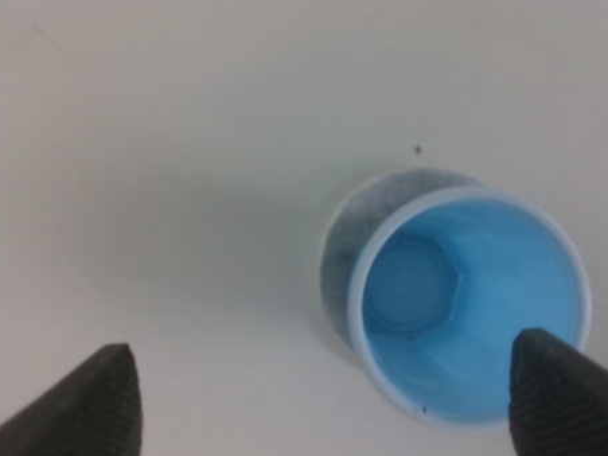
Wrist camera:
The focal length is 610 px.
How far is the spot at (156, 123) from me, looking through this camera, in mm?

Close to 258 mm.

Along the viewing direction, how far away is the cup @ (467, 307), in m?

0.257 m from the camera.

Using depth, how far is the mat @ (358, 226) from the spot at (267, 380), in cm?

roughly 7.5 cm

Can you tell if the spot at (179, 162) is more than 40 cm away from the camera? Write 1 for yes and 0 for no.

0

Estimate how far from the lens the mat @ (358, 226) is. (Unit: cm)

Close to 26.3 cm.

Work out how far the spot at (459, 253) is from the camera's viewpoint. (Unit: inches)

I'd estimate 10.3 in.

